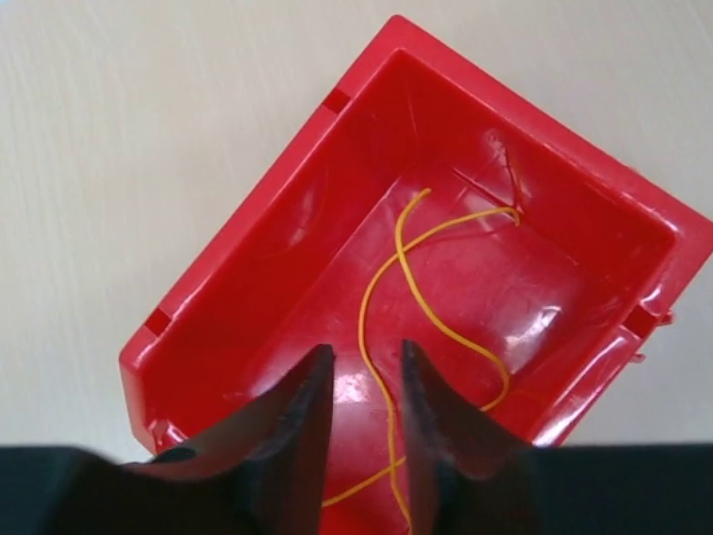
Query: How much distance separates the camera from point (3, 178) (centimetres)? Digits only.
Result: 28.3
Query: farther from camera: point (550, 280) than point (353, 16)?
Result: nope
Query: Could you figure out which of point (690, 434) and point (463, 407) is farther away?
Result: point (690, 434)
Query: Does point (698, 436) fall at a range of less than 10 centimeters from the camera?
Result: nope
Query: Depth to point (47, 146), please. In centimetres, please. Digits only.
Result: 28.2
